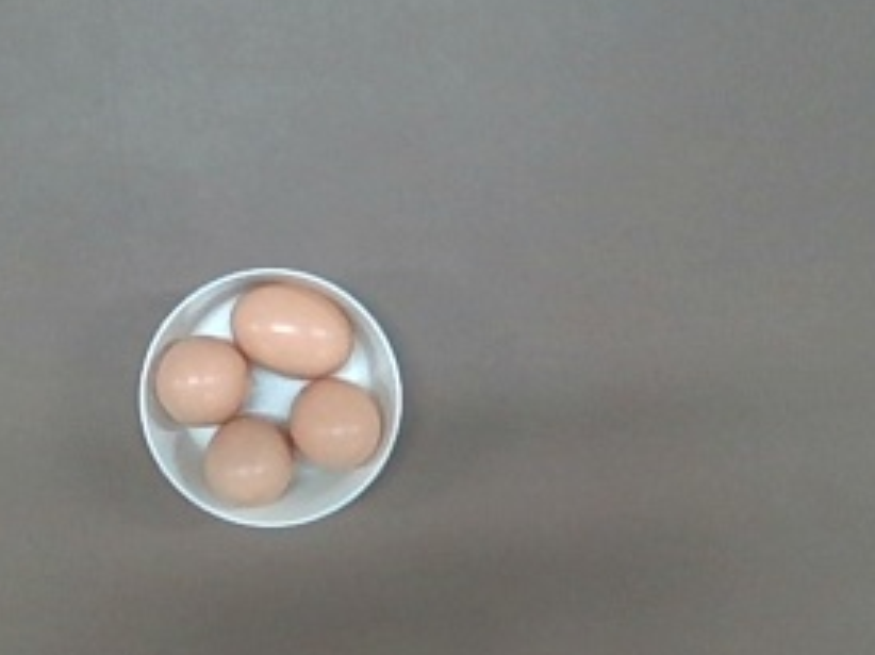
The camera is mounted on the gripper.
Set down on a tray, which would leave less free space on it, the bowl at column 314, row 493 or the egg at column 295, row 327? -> The bowl.
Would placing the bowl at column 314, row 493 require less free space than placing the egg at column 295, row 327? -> No.
